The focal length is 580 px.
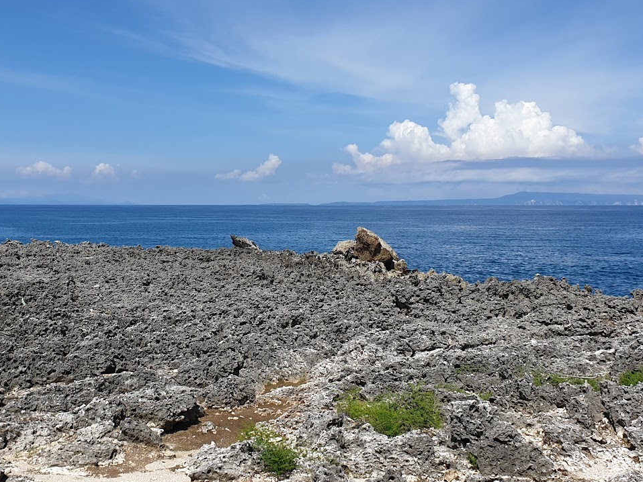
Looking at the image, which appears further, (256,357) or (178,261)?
(178,261)

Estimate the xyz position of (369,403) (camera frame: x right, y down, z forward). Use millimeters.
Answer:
(1009, 3669, 13771)

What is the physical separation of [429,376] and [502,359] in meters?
2.18

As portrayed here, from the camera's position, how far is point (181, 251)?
3756 centimetres

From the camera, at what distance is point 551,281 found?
2794 cm

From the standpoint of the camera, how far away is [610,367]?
619 inches

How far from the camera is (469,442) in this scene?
11.6 m

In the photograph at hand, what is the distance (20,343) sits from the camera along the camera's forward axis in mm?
17146

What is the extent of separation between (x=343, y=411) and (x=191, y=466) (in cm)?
373

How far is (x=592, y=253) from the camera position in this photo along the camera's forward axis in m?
82.8

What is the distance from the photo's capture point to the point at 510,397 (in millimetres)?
13897

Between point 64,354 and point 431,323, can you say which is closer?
point 64,354

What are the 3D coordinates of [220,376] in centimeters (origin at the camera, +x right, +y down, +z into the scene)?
(-281, 374, 1606)

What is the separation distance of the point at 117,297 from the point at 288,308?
712 centimetres

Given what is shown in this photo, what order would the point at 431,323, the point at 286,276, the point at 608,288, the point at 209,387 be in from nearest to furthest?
the point at 209,387
the point at 431,323
the point at 286,276
the point at 608,288

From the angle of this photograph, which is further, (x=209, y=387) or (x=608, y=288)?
(x=608, y=288)

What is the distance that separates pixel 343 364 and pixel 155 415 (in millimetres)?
6228

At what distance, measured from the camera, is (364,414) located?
42.7 ft

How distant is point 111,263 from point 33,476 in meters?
23.1

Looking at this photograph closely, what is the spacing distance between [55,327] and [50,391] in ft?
17.0

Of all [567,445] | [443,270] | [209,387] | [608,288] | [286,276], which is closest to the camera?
[567,445]

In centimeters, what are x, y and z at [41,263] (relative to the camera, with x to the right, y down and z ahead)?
(-1540, 130, 3052)

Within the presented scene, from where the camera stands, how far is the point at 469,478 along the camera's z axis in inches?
403
